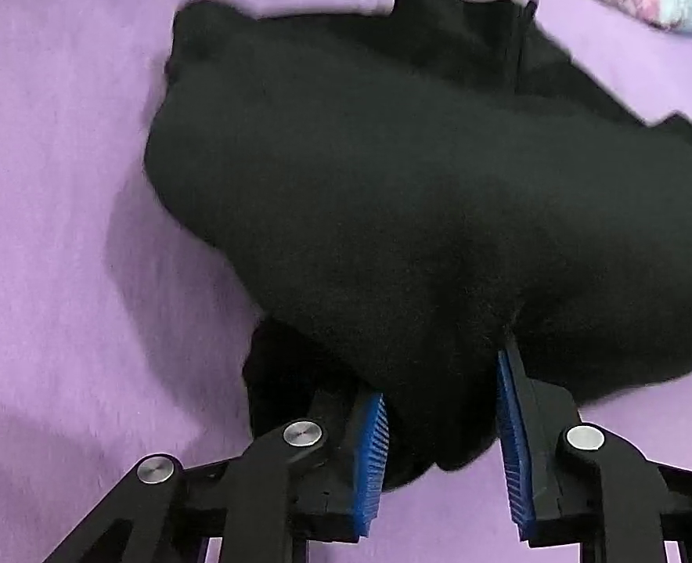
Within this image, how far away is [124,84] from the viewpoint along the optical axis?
9.47 inches

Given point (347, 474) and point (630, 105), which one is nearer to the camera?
point (347, 474)

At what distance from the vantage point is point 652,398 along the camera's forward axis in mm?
270

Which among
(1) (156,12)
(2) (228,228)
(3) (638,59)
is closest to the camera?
(2) (228,228)

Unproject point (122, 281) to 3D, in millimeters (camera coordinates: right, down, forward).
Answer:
(-99, 2, 192)

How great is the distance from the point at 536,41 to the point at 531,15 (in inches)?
1.53

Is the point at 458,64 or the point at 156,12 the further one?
the point at 458,64

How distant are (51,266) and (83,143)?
0.234 ft

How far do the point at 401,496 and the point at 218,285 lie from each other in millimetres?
121

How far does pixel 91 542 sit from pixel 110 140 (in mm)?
215

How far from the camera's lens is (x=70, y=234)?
0.191m

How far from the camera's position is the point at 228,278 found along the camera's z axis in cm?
21.2

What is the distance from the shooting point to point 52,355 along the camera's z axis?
0.543ft

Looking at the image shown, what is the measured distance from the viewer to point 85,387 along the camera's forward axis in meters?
0.166

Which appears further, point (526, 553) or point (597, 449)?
point (526, 553)

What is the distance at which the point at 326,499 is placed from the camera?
0.071 metres

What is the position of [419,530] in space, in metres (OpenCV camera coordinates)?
(0.027, 0.108, 0.184)

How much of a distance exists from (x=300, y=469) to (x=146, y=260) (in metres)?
0.155

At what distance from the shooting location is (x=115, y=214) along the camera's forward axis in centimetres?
20.5

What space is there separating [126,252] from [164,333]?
4.2 centimetres

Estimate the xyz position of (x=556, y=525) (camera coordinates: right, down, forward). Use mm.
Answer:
(30, 39, 62)

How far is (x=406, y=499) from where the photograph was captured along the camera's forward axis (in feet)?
0.621

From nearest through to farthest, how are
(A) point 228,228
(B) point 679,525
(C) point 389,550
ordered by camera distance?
(B) point 679,525 < (A) point 228,228 < (C) point 389,550
